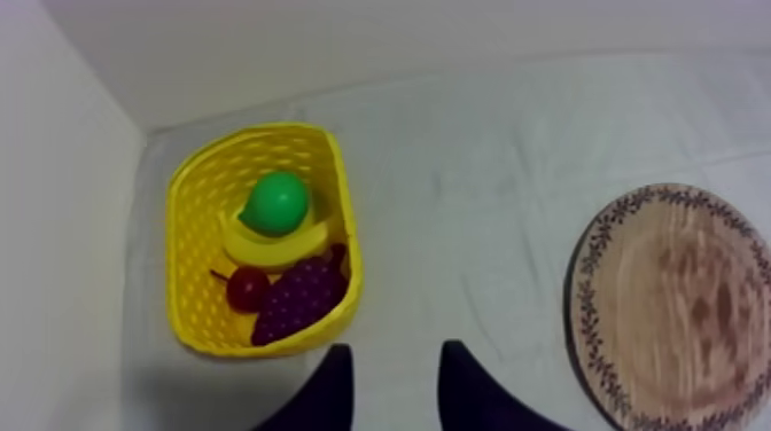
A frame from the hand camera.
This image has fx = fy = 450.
Please report the distance between the lens and the yellow basket. If something is missing from the image, reply None. -> Approximately 41.0 cm.
Locate the banana with one point. If something is missing from the image, reply None. -> (278, 243)
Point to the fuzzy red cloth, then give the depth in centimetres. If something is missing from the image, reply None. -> None
Where in the image can you see the small red fruit? If something is missing from the image, reply None. -> (247, 290)
Depth of the grapes from the viewer? If something is missing from the image, reply None. -> Approximately 42.9 cm.
